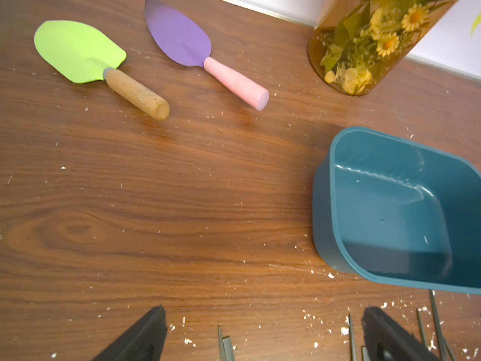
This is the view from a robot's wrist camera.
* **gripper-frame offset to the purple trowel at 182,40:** 0.11 m left; 0.14 m up; 0.29 m forward
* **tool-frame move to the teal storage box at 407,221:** 0.21 m right; 0.08 m down; 0.19 m forward
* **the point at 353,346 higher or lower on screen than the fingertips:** lower
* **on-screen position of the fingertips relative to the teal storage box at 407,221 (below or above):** below
